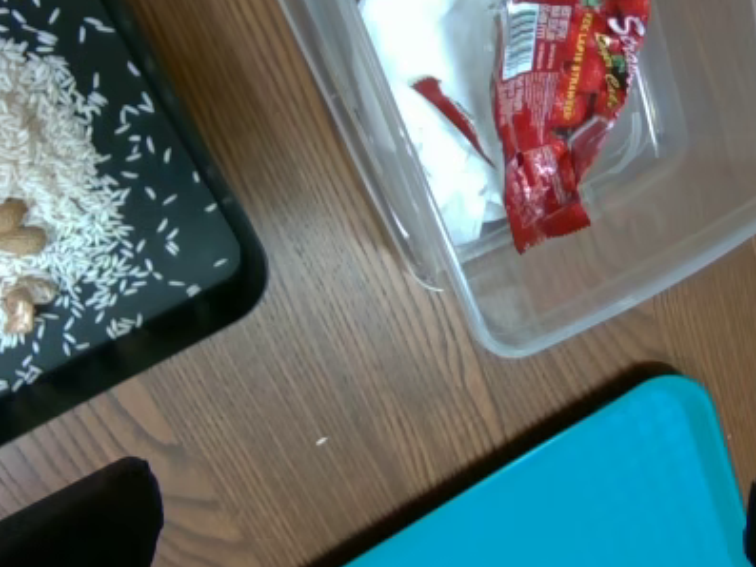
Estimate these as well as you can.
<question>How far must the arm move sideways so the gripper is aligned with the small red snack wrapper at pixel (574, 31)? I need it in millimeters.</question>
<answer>51 right</answer>
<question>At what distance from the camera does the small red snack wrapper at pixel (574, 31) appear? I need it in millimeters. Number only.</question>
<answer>267</answer>
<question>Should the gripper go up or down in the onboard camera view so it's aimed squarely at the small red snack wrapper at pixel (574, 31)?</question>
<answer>up</answer>
